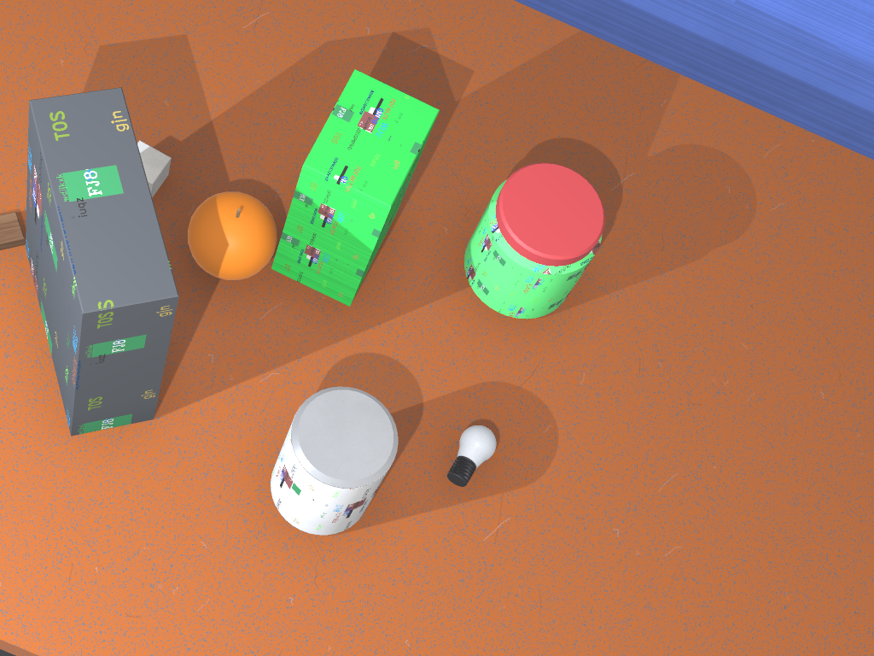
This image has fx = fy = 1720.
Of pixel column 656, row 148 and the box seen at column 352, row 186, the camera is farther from pixel column 656, row 148.
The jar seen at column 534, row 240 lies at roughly 1.28m from the camera.
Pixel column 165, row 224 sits 1.33m from the camera.
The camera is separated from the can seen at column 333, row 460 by 1.16m.
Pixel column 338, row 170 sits 1.20m from the camera.
